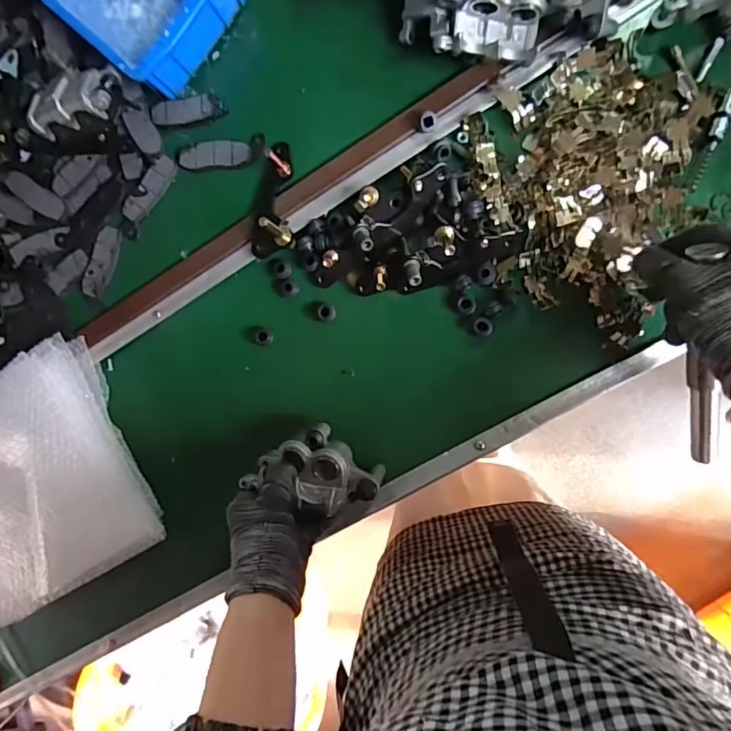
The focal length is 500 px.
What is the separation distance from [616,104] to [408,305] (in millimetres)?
244

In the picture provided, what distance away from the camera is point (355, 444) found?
472mm

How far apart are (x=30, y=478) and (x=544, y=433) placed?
100.7 centimetres

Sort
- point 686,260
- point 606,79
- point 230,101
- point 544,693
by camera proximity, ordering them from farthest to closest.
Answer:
point 230,101
point 606,79
point 686,260
point 544,693

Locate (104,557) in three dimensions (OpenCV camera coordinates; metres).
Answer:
(-0.252, 0.185, 0.480)

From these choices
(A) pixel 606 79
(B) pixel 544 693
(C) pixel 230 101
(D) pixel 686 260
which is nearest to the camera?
(B) pixel 544 693

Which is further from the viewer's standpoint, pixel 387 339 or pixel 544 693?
pixel 387 339

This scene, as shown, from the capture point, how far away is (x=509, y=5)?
0.398 m

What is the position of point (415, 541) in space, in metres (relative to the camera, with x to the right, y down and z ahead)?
(0.067, 0.236, 0.671)

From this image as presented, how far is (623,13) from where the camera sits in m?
0.429

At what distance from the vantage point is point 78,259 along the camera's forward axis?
519 mm

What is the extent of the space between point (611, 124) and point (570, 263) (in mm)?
120

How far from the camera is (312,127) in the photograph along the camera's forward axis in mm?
477

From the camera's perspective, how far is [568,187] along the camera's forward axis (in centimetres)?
43.5

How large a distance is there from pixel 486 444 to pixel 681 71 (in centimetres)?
35.8

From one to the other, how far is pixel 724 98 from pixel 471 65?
0.211 m

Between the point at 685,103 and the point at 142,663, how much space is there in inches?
52.98

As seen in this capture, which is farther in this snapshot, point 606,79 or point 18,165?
point 18,165

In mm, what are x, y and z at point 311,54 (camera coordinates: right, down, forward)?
(-52, -299, 479)

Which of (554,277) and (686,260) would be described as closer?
(686,260)

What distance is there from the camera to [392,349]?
47.4cm

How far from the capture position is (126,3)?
19.53 inches

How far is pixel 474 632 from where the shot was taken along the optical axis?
0.394m
